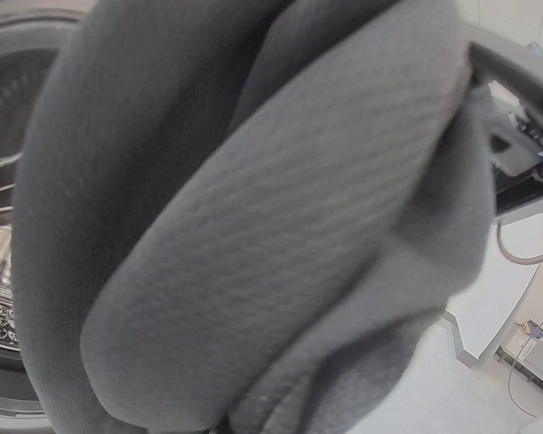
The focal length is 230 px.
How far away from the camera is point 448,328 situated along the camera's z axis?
1678mm

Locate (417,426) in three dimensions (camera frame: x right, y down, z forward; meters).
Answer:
(0.583, 0.766, 0.551)

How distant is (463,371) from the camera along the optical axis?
1.03 metres

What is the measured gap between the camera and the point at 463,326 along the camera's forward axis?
1443 millimetres

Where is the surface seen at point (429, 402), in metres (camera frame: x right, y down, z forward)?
(0.749, 0.805, 0.700)

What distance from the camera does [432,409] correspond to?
656mm

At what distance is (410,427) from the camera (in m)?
0.54

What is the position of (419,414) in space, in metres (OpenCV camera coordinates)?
(0.634, 0.775, 0.616)

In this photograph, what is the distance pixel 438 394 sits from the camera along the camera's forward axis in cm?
76.4

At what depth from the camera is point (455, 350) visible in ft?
4.25

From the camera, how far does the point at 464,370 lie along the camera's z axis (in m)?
1.05

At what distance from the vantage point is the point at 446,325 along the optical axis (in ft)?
5.72
